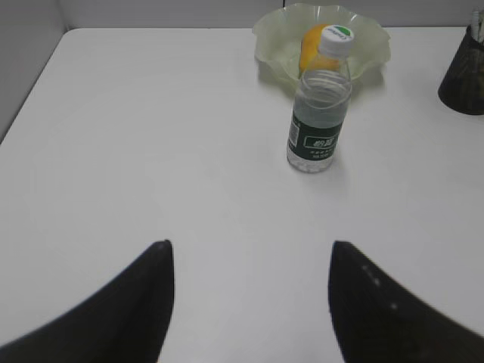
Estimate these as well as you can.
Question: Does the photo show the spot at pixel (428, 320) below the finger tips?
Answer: Yes.

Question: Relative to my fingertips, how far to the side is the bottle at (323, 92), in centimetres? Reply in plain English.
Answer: 7.6 cm to the right, approximately.

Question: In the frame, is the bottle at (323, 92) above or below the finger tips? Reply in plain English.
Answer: The bottle at (323, 92) appears above the finger tips in the frame.

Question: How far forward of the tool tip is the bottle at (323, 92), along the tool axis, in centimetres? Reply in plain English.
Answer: About 27.5 cm, forward only.

